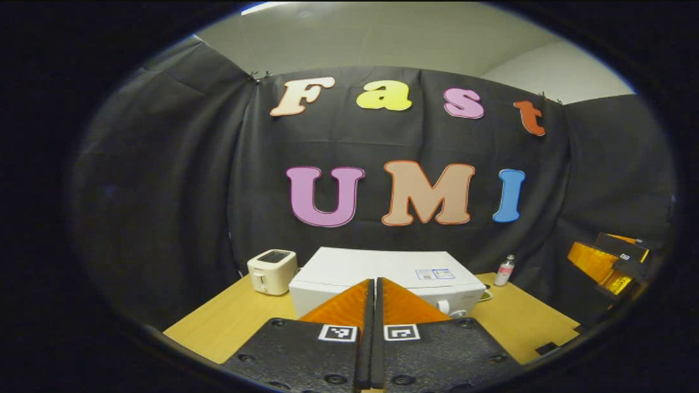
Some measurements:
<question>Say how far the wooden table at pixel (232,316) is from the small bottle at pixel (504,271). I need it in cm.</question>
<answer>Close to 82 cm.</answer>
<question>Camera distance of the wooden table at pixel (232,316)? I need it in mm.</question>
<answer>Approximately 344 mm.</answer>
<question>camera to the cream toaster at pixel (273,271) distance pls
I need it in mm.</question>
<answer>Estimated at 479 mm.</answer>
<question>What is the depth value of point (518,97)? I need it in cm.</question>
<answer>About 57 cm.</answer>
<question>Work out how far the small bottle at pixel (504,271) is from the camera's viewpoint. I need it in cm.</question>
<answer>The camera is 50 cm from the small bottle at pixel (504,271).</answer>
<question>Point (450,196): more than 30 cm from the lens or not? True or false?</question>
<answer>True</answer>
